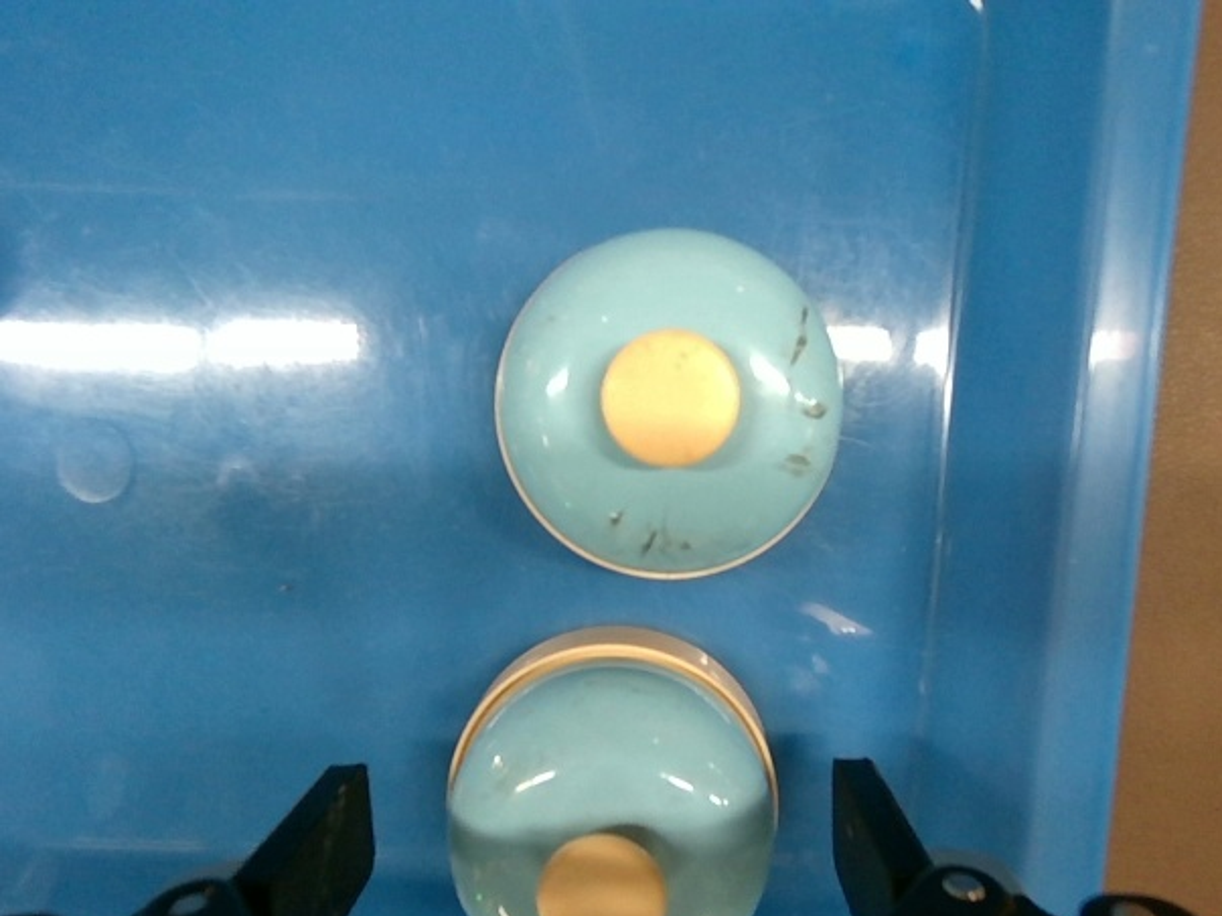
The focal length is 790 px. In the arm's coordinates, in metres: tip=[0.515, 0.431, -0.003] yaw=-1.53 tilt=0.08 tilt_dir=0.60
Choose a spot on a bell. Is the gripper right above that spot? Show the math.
Bell: pixel (669, 402)
Spot straight below the gripper: (601, 775)
Gap right in the image ≈ 0.016 m
Gap up in the image ≈ 0.074 m
Image right, in the arm's axes = (cos(yaw), sin(yaw)) = (cos(-1.53), sin(-1.53)) = (0.041, -0.999)
Image up, in the arm's axes = (-sin(yaw), cos(yaw)) = (0.999, 0.041)
Move = gap right * image right + gap up * image up = 0.016 * (0.041, -0.999) + 0.074 * (0.999, 0.041) = (0.075, -0.013) m
New position = tip + move = (0.515, 0.431) + (0.075, -0.013) = (0.590, 0.418) m
Length of the move = sqrt(0.075^2 + (-0.013)^2) = 0.076 m
Lined up (within 0.02 m)? 0.076 >= 0.02, so no
